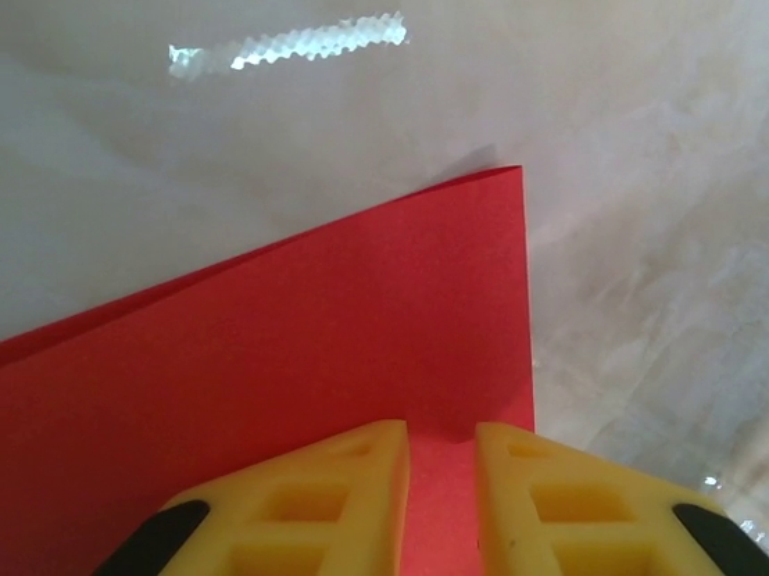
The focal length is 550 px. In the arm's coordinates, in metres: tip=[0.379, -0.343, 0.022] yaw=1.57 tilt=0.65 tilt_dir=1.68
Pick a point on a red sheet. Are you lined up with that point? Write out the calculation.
Red sheet: at (386, 312)
Where the gripper would land, going straight down: (429, 437)
Error right in the picture ≈ -0.007 m
Error up in the picture ≈ 0.027 m
Picture right, in the arm's axes = (cos(yaw), sin(yaw)) = (cos(1.57), sin(1.57)) = (0.001, 1.000)
Picture up, in the arm's axes = (-sin(yaw), cos(yaw)) = (-1.000, 0.001)
Move = error right · picture right + error up · picture up = -0.007 · (0.001, 1.000) + 0.027 · (-1.000, 0.001) = (-0.027, -0.007) m
Target = tip + move = (0.379, -0.343) + (-0.027, -0.007) = (0.352, -0.350) m
Distance to move = √((-0.027)² + (-0.007)²) = 0.028 m
Lined up (within 0.02 m)? 0.028 ≥ 0.02, so no
